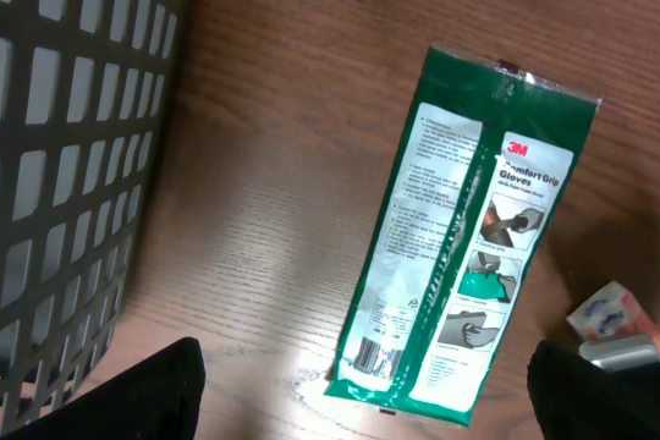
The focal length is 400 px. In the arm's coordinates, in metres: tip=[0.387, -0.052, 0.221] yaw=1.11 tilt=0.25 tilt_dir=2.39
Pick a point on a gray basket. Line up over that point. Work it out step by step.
Gray basket: at (71, 56)
Where the gripper would land: (341, 200)
Error right in the image ≈ -0.103 m
Error up in the image ≈ 0.081 m
Image right, in the arm's axes = (cos(yaw), sin(yaw)) = (cos(1.11), sin(1.11)) = (0.445, 0.896)
Image up, in the arm's axes = (-sin(yaw), cos(yaw)) = (-0.896, 0.445)
Move = error right · image right + error up · image up = -0.103 · (0.445, 0.896) + 0.081 · (-0.896, 0.445) = (-0.118, -0.056) m
Goal = tip + move = (0.387, -0.052) + (-0.118, -0.056) = (0.269, -0.108) m
Length of the move = √((-0.118)² + (-0.056)²) = 0.131 m
Lined up before moving (within 0.02 m)? 0.131 ≥ 0.02, so no
